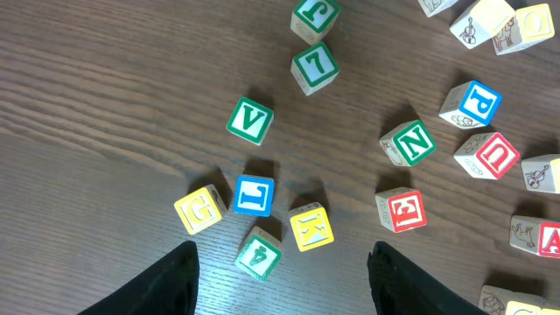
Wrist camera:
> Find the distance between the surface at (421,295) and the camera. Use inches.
about 2.4 in
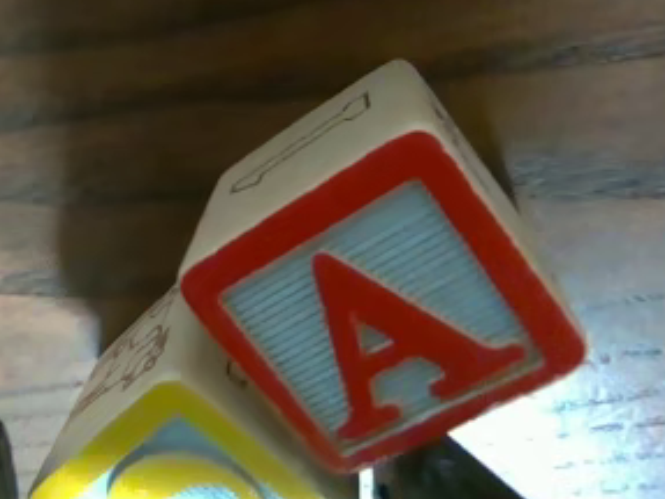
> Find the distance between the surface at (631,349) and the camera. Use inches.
about 4.4 in
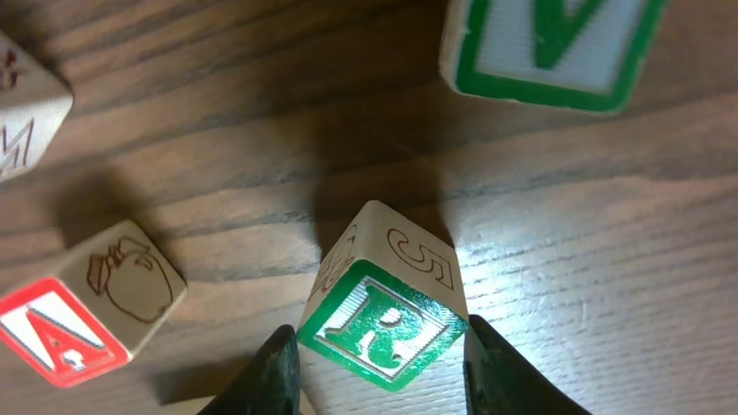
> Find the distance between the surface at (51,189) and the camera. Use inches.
about 4.7 in
